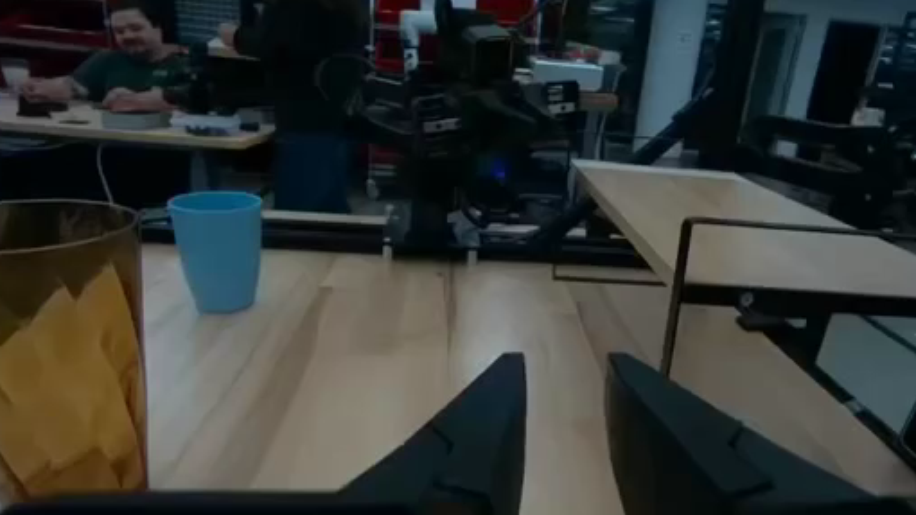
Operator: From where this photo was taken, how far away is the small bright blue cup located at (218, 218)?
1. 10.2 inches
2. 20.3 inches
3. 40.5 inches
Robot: 2. 20.3 inches
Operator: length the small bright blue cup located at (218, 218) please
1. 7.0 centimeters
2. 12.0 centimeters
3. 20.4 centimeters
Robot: 2. 12.0 centimeters
